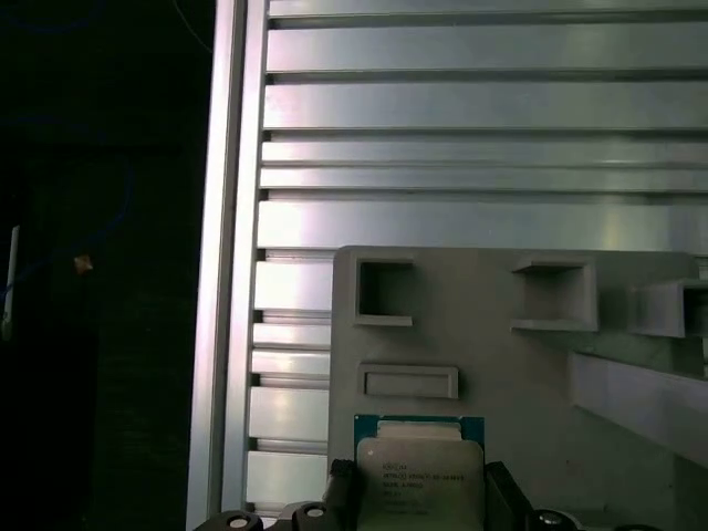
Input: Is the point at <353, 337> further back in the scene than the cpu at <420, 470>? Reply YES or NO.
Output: YES
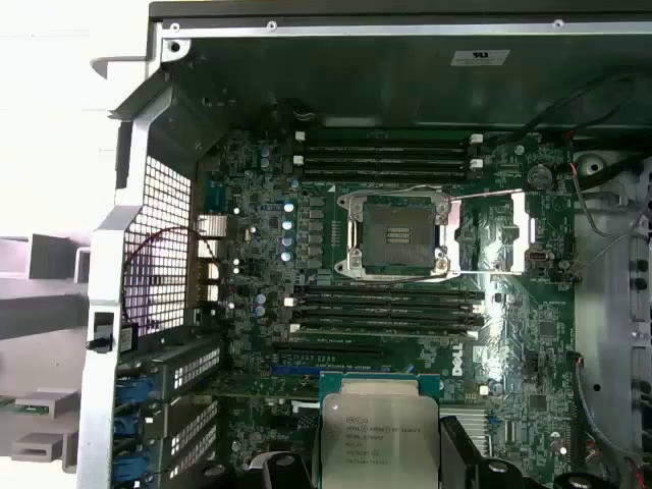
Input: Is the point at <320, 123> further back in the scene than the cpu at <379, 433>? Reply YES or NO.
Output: YES
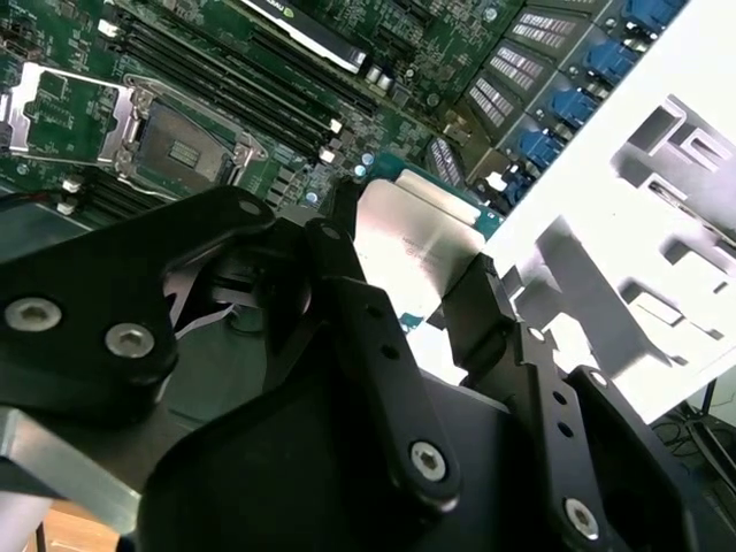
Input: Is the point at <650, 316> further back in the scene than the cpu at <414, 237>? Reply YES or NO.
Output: YES
